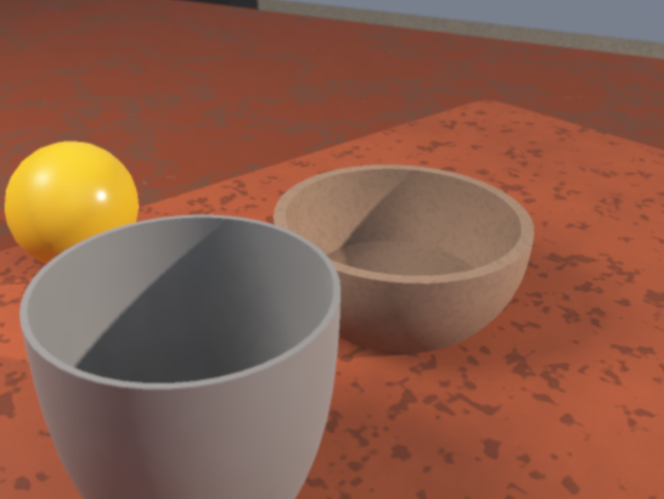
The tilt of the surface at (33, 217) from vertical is 14 deg.
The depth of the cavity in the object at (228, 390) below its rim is 6.6 centimetres.
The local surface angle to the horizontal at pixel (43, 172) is 36 deg.
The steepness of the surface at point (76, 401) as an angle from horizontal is 90 deg.
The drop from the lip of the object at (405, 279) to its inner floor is 3.3 centimetres.
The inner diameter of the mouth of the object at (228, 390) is 7.9 centimetres.
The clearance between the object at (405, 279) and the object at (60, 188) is 6.6 centimetres.
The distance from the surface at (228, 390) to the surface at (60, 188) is 17.0 centimetres.
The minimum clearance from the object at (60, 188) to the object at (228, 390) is 8.0 centimetres.
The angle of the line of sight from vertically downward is 60 deg.
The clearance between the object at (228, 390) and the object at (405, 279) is 3.0 centimetres.
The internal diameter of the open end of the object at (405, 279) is 9.4 centimetres.
